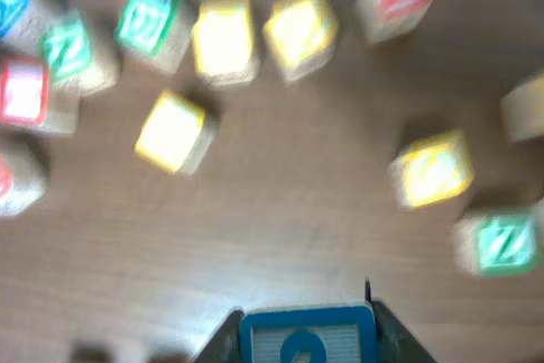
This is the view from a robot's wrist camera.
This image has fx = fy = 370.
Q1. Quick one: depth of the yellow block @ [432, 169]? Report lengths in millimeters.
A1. 204 millimeters.

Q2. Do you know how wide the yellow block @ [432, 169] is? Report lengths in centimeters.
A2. 4 centimeters.

